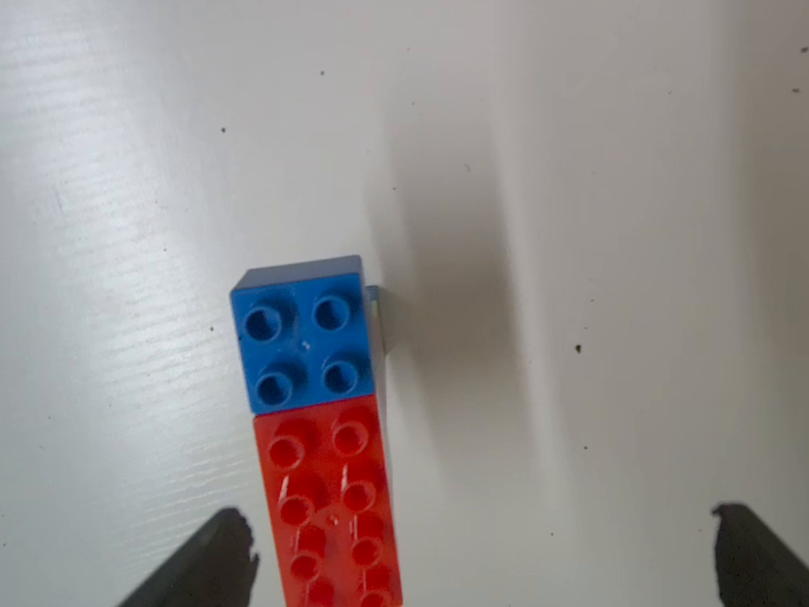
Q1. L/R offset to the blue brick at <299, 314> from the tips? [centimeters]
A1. In the left-right direction, the blue brick at <299, 314> is displaced from the claw by 4.2 centimeters left.

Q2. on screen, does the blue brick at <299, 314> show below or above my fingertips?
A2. The blue brick at <299, 314> appears above the fingertips in the camera image.

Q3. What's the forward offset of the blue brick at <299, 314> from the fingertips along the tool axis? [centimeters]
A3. The axial distance from the jaws to the blue brick at <299, 314> is 4.7 centimeters.

